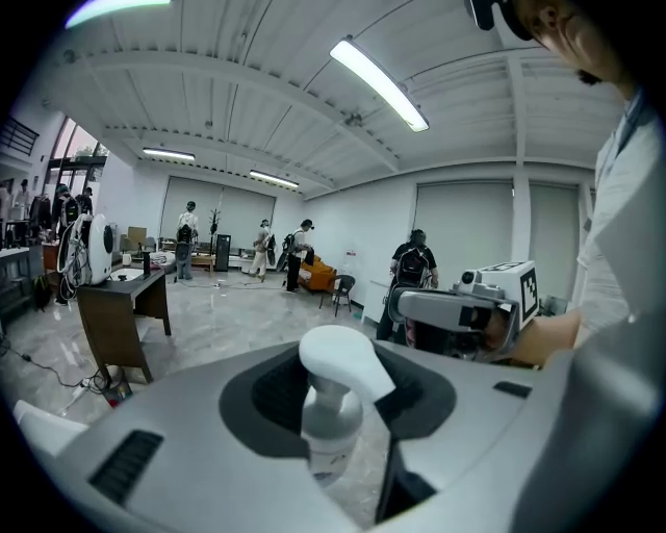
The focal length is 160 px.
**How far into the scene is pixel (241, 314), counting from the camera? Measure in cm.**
207

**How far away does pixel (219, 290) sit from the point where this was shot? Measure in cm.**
267

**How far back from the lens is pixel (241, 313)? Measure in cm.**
210

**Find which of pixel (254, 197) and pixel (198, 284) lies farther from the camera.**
pixel (254, 197)

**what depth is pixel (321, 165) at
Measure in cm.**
311

